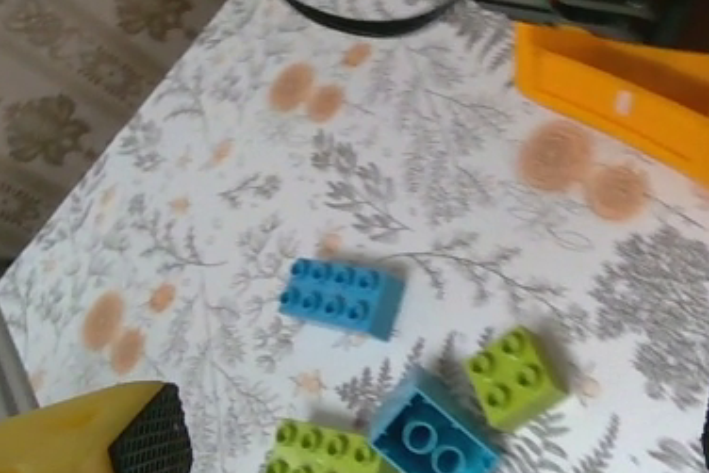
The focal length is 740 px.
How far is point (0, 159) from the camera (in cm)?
61.4
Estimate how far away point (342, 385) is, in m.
0.375
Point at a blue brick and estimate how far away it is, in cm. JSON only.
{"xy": [425, 434], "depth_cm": 31.5}
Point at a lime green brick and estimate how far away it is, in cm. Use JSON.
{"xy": [329, 466], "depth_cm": 33.4}
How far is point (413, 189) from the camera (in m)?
0.414
